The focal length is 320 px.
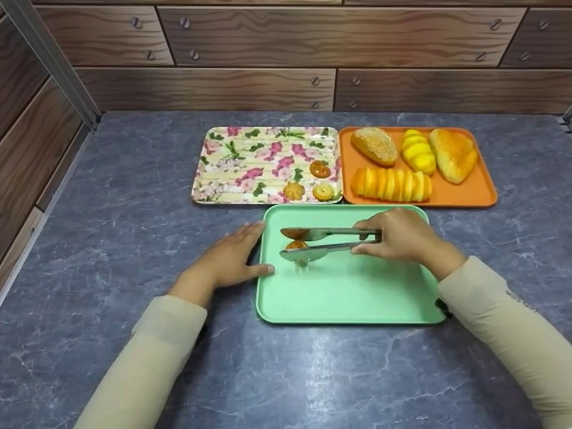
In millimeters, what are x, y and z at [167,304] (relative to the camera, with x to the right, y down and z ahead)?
(-149, 114, 423)

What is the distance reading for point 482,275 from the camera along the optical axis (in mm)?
393

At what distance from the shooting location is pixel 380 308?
0.510 metres

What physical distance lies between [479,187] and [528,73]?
0.307 metres

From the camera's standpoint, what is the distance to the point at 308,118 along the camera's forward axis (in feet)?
2.514

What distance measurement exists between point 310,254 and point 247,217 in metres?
0.162

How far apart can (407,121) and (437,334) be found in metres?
0.489

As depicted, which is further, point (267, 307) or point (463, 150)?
point (463, 150)

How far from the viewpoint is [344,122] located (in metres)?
0.753

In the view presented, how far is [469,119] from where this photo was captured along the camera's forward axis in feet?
2.454

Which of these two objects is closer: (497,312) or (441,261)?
(497,312)

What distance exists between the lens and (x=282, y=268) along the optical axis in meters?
0.559

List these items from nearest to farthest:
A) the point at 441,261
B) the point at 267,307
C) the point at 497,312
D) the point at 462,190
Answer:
1. the point at 497,312
2. the point at 441,261
3. the point at 267,307
4. the point at 462,190

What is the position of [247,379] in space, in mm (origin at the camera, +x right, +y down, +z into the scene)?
(-55, 237, 474)

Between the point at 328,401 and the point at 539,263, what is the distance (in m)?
0.433

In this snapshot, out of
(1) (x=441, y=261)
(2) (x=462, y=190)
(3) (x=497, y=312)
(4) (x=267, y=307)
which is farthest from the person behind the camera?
(2) (x=462, y=190)

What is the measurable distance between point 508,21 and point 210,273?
0.724 metres

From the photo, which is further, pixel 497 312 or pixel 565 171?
pixel 565 171

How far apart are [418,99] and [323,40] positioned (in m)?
0.276

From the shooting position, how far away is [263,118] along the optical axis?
77.6cm

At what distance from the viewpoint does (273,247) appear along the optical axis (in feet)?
1.888

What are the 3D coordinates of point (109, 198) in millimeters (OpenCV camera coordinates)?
(-350, -32, 668)

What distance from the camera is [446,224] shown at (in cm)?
59.5
